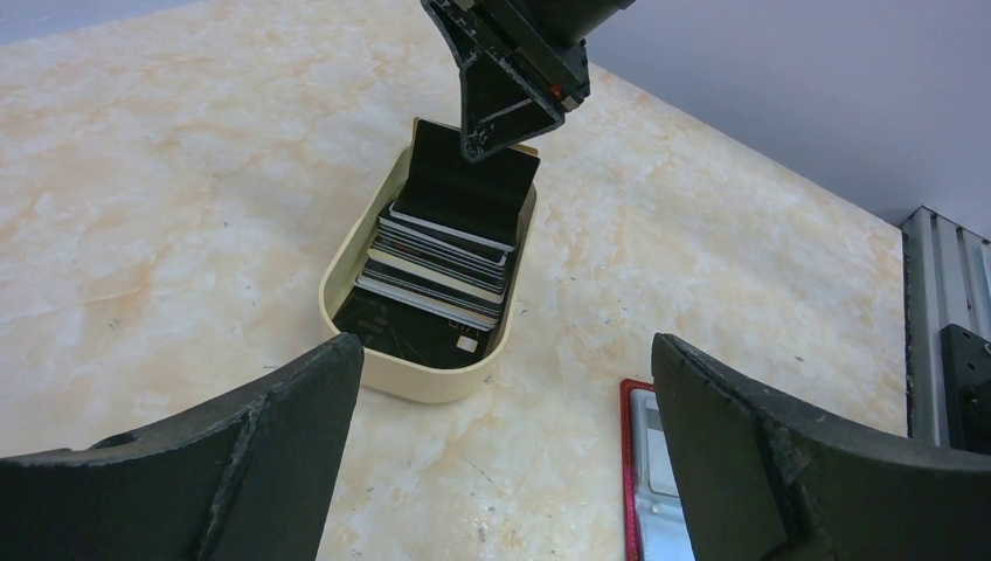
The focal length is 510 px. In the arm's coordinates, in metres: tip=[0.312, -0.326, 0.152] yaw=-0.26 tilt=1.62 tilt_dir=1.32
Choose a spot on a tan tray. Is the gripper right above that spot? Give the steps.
Tan tray: at (422, 380)
Where the gripper would land: (446, 505)
Gap right in the image ~ -0.020 m
Gap up in the image ~ 0.048 m
Image right, in the arm's axes = (cos(yaw), sin(yaw)) = (cos(-0.26), sin(-0.26)) = (0.966, -0.257)
Image up, in the arm's axes = (-sin(yaw), cos(yaw)) = (0.257, 0.966)
Move = gap right * image right + gap up * image up = -0.020 * (0.966, -0.257) + 0.048 * (0.257, 0.966) = (-0.007, 0.052) m
Goal = tip + move = (0.312, -0.326) + (-0.007, 0.052) = (0.305, -0.274) m
Length of the move = sqrt((-0.007)**2 + 0.052**2) = 0.052 m
Lined up (within 0.02 m)? 0.052 >= 0.02, so no
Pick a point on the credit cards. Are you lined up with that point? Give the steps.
Credit cards: at (438, 276)
Where the gripper would land: (446, 505)
Gap right in the image ~ -0.018 m
Gap up in the image ~ 0.123 m
Image right, in the arm's axes = (cos(yaw), sin(yaw)) = (cos(-0.26), sin(-0.26)) = (0.966, -0.257)
Image up, in the arm's axes = (-sin(yaw), cos(yaw)) = (0.257, 0.966)
Move = gap right * image right + gap up * image up = -0.018 * (0.966, -0.257) + 0.123 * (0.257, 0.966) = (0.014, 0.123) m
Goal = tip + move = (0.312, -0.326) + (0.014, 0.123) = (0.326, -0.203) m
Length of the move = sqrt(0.014**2 + 0.123**2) = 0.124 m
Lined up (within 0.02 m)? 0.124 >= 0.02, so no
